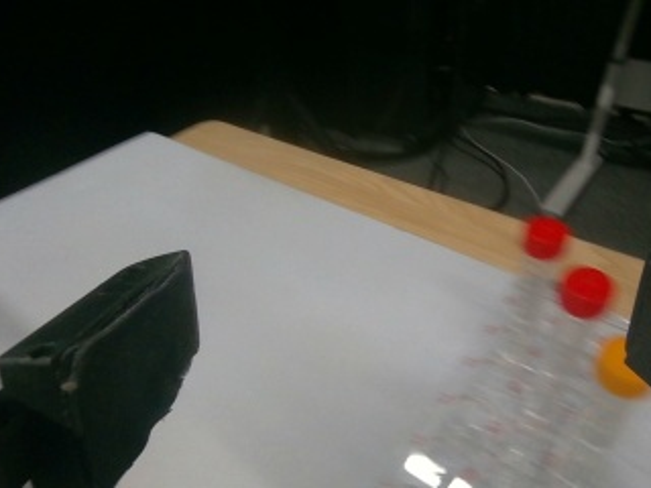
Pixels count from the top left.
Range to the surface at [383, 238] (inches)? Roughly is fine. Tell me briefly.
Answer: The surface at [383, 238] sits about 16 inches away.
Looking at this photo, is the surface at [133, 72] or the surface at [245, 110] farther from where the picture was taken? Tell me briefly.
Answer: The surface at [245, 110] lies farther out.
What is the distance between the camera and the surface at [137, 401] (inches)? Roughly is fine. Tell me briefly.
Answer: 3 inches or so.
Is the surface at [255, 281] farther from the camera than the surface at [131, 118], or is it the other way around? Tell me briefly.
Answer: The more distant is the surface at [131, 118].
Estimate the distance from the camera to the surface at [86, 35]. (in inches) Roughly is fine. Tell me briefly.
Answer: Maybe 38 inches.
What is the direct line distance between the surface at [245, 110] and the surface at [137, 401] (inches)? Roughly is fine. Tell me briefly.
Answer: Looks like 63 inches.
